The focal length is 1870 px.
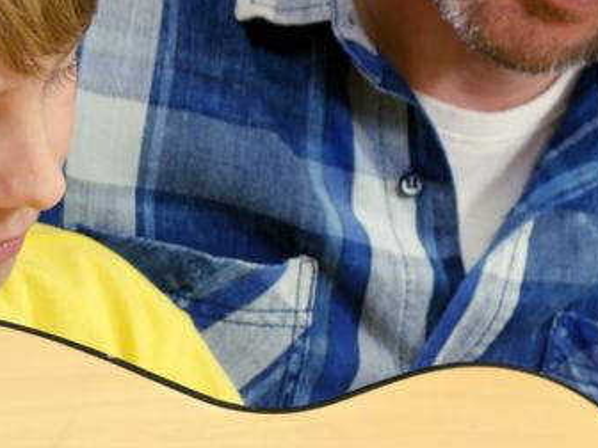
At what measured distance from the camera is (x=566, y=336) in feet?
4.55

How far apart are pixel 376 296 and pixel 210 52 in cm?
21

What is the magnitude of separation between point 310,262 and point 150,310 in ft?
0.60

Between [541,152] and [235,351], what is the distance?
29 centimetres

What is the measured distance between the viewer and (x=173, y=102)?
131 centimetres

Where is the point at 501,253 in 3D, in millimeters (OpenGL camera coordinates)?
(146, -21, -1344)

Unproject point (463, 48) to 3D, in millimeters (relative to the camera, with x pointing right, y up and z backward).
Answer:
(120, 128, -1364)

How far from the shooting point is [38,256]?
1140 mm

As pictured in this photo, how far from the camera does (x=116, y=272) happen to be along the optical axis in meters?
1.18

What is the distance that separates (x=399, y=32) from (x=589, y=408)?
0.38 m

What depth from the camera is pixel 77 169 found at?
129 cm

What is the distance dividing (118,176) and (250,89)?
11 centimetres

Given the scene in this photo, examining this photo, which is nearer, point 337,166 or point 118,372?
point 118,372

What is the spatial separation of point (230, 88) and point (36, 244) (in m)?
0.23

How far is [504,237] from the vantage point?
1.35 meters

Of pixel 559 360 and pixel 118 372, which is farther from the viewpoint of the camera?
pixel 559 360

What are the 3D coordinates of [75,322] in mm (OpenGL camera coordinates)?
(-131, -58, -1111)

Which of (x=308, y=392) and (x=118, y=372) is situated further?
(x=308, y=392)

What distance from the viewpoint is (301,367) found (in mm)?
1317

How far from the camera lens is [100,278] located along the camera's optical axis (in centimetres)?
116

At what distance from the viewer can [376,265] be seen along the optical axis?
4.33 ft
